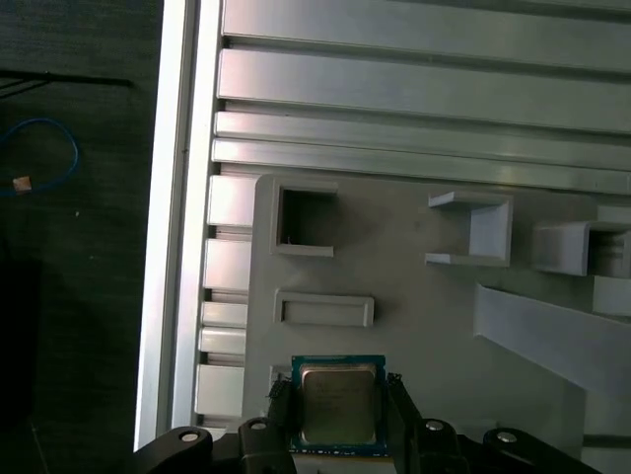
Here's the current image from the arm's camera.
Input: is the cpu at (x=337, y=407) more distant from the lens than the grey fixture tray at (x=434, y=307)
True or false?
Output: False.
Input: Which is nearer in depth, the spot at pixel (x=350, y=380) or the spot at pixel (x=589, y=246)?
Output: It looks like the spot at pixel (x=350, y=380) is nearer.
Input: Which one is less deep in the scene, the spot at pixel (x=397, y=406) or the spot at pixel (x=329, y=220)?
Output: Looks like the spot at pixel (x=397, y=406).
